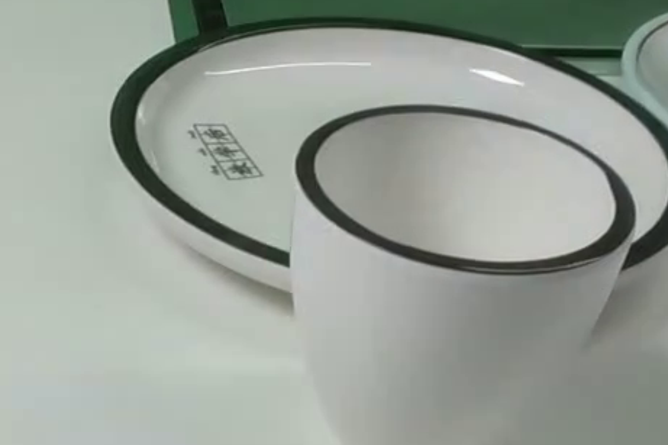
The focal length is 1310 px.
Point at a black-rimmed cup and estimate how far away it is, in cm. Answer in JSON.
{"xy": [464, 216], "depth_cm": 33.3}
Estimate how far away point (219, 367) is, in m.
0.359
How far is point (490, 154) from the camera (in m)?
0.325
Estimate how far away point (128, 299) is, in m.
0.381
